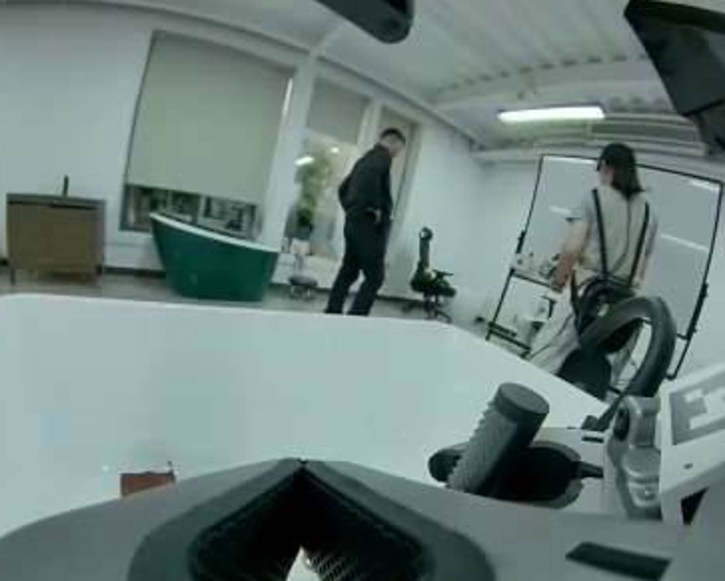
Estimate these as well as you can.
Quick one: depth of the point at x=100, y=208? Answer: 1.79 m
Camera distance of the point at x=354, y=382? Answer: 0.81 m
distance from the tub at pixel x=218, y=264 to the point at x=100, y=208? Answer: 1.10 m
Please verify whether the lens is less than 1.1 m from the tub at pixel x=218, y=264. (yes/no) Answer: no
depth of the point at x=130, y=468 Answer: 0.51 m
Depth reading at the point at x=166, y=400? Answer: 0.54 m
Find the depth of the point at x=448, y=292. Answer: 4.06 m
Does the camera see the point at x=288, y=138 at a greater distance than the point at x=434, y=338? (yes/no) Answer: yes
